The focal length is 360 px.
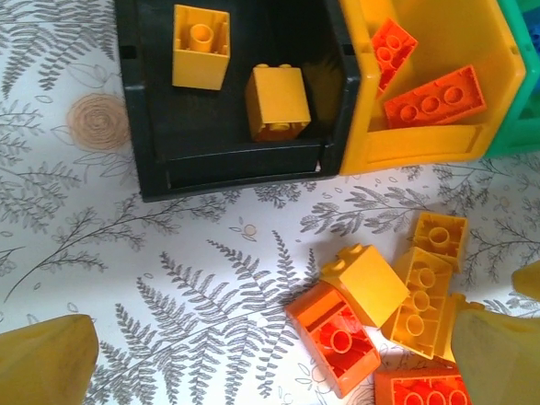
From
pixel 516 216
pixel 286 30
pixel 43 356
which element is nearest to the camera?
pixel 43 356

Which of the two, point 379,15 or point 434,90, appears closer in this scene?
point 434,90

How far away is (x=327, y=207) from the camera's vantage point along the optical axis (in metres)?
0.254

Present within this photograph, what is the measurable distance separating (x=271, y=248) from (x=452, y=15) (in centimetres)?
21.6

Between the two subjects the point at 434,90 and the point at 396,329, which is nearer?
the point at 396,329

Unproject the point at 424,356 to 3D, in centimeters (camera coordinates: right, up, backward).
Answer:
(9.6, -9.6, -22.3)

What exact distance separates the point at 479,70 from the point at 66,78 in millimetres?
277

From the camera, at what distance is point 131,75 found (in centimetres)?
15.5

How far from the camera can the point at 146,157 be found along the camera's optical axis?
177 millimetres

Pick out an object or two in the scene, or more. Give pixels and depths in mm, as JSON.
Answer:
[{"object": "black bin", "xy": [154, 160], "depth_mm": 179}, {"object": "yellow-orange bin", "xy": [430, 146], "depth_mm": 243}]

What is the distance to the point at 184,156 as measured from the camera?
0.188 meters

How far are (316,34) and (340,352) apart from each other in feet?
0.616

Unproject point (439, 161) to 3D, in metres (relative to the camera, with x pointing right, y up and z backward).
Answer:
(0.120, 0.029, -0.254)

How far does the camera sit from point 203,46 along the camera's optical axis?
210 millimetres

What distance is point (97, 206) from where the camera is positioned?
21.2cm

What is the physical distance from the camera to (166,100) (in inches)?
9.30

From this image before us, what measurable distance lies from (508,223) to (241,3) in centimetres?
27.9

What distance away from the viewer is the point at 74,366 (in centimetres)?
8.5
